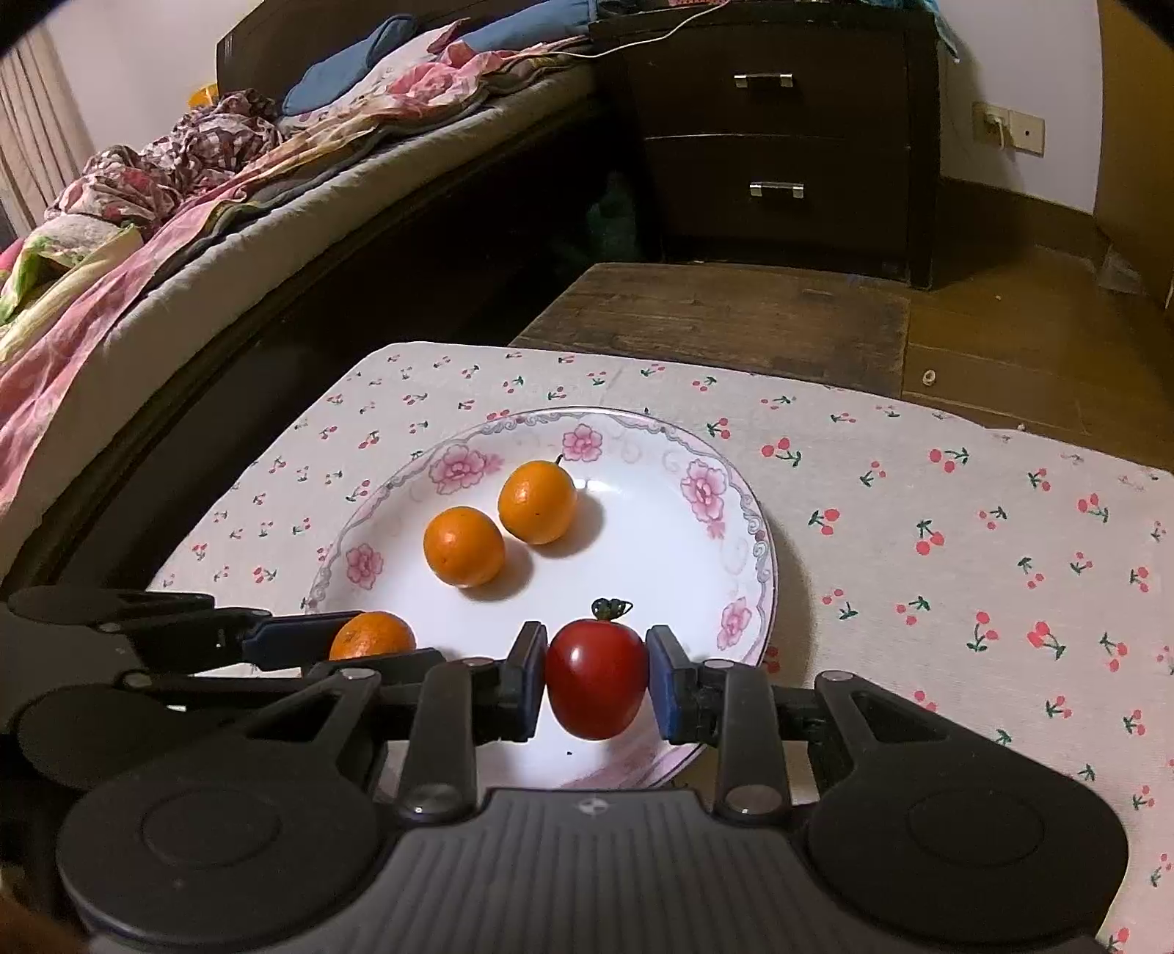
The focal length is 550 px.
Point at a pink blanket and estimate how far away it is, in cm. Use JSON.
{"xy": [430, 91], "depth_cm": 52.2}
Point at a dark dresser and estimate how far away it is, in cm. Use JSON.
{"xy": [784, 127], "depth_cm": 67.5}
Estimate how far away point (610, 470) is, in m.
0.249
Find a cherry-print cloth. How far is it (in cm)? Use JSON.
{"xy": [984, 574], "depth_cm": 18.0}
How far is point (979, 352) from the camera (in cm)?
65.8
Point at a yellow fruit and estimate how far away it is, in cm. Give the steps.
Position in the image: (462, 541)
Edge pixels: (445, 510), (482, 584)
Size in the image = √((482 - 445)² + (584 - 510)²) = 83 px
Actual size ≈ 3.4 cm
Depth = focal length · actual size / size in the image = 550 · 3.4 / 83 = 22.5 cm
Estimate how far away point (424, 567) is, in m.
0.242
